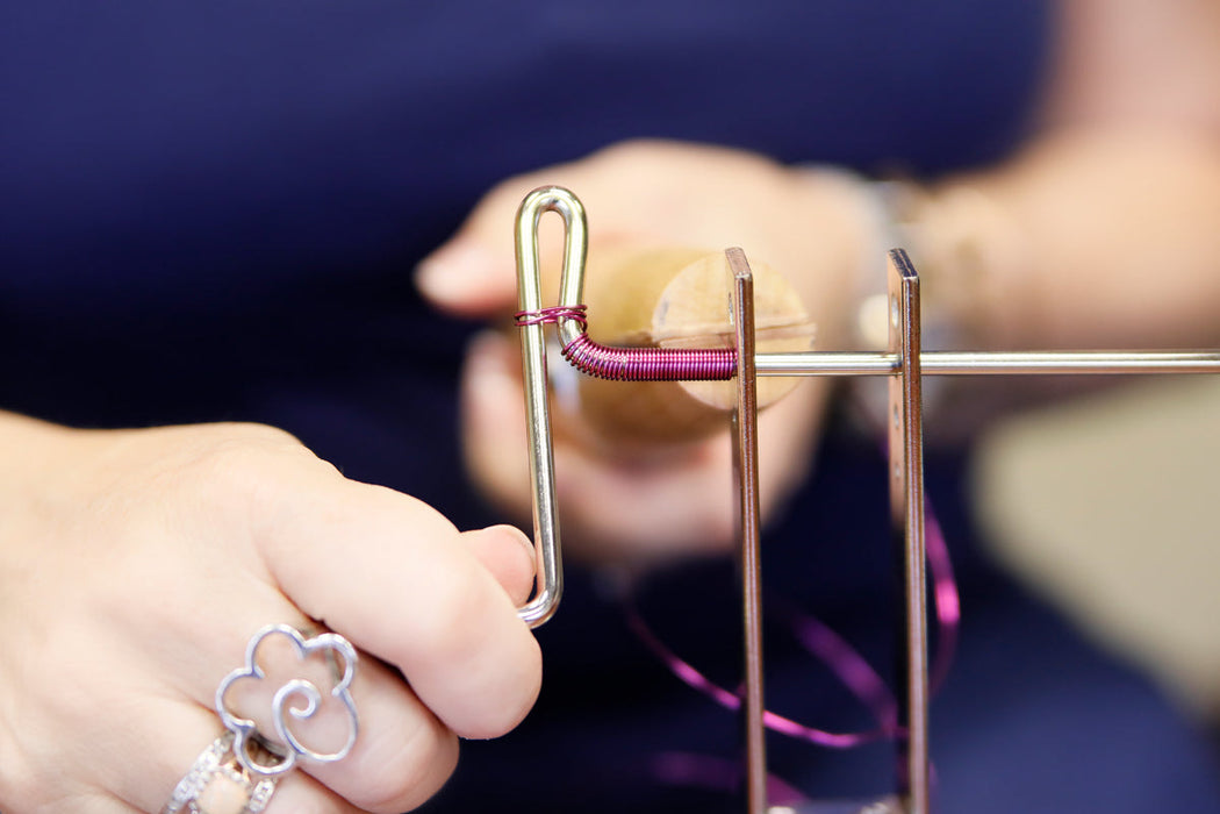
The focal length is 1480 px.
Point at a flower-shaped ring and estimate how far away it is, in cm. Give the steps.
Location: (288, 698)
Endpoints: (244, 766), (338, 635)
Span in pixels = √((338 - 244)² + (766 - 635)²) = 161 px
True span ≈ 2.3 cm
Depth = focal length · true span / span in pixels = 1480 · 2.3 / 161 = 21.1 cm
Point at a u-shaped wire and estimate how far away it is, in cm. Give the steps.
Location: (538, 377)
Endpoints: (535, 626), (550, 187)
Span in pixels = √((550 - 535)² + (626 - 187)²) = 439 px
True span ≈ 6.6 cm
Depth = focal length · true span / span in pixels = 1480 · 6.6 / 439 = 22.3 cm
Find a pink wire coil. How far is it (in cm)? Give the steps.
Location: (634, 356)
Endpoints: (517, 325), (732, 376)
Span in pixels = √((732 - 517)² + (376 - 325)²) = 221 px
True span ≈ 3.3 cm
Depth = focal length · true span / span in pixels = 1480 · 3.3 / 221 = 22.1 cm
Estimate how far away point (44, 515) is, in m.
0.234
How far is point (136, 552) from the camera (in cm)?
21.4
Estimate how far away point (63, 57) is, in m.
0.314
